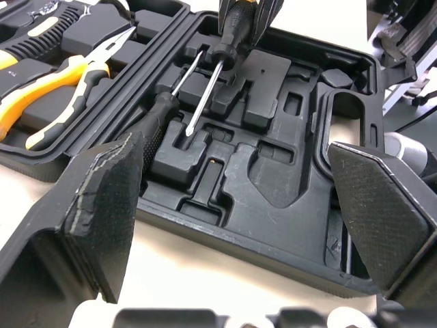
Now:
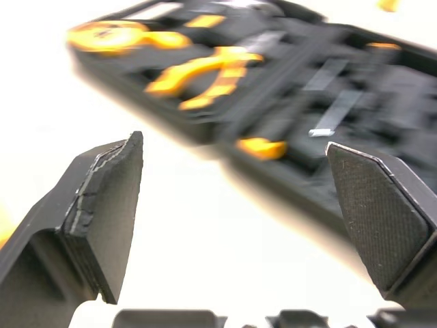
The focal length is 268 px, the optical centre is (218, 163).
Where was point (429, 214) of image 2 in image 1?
on the gripper
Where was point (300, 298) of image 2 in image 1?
out of view
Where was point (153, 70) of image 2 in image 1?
out of view
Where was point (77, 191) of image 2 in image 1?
on the gripper
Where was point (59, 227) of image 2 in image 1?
on the gripper
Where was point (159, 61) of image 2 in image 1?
out of view
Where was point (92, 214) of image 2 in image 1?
on the gripper
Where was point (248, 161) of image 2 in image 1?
hidden
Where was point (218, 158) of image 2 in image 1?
hidden
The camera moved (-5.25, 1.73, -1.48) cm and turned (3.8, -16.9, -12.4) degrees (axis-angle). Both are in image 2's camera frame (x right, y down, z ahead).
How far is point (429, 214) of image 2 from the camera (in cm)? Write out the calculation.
In image 1: it moves with the camera, so can't triangulate
Depth ≈ 5.6 cm
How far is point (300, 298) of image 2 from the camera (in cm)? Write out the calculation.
In image 1: out of view, so can't triangulate
Depth ≈ 14.7 cm
